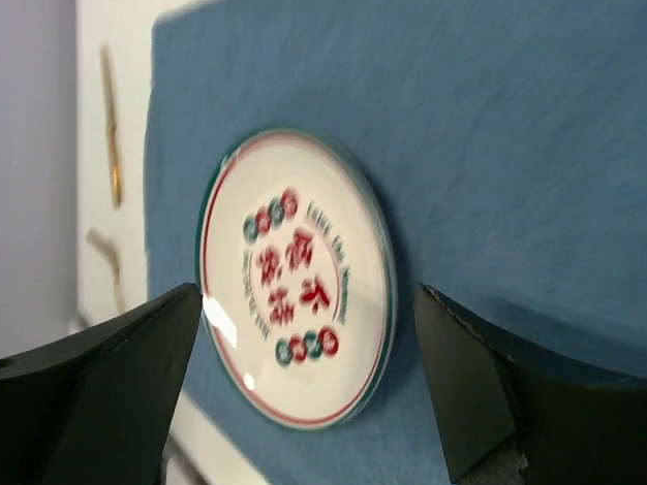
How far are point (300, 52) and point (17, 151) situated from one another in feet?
2.008

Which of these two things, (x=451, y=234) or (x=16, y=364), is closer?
(x=16, y=364)

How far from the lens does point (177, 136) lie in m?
0.394

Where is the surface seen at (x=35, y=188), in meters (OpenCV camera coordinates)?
(-0.482, -0.091, 0.672)

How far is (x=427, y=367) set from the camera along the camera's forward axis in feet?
0.438

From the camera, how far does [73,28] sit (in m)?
0.659

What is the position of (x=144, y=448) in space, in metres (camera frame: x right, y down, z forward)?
(-0.046, 0.053, 0.103)

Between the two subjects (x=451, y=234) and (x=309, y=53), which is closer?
(x=451, y=234)

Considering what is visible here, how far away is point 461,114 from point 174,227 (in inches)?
12.42

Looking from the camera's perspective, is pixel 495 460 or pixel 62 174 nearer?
pixel 495 460

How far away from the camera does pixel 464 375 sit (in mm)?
98

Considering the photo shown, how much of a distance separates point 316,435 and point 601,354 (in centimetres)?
18.8

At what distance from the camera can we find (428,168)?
7.89 inches

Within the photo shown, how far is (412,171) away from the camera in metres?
0.207

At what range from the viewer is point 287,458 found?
0.300 m

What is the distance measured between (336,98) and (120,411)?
0.202 meters

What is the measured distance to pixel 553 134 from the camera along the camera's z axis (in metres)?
0.160

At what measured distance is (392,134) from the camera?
0.214 m

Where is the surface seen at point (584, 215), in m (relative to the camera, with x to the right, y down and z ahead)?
(0.100, -0.010, 0.154)

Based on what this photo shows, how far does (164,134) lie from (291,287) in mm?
240

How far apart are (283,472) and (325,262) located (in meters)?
0.173

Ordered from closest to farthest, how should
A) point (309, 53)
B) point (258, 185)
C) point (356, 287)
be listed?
point (356, 287), point (309, 53), point (258, 185)

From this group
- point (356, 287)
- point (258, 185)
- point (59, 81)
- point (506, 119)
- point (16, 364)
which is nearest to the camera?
point (16, 364)
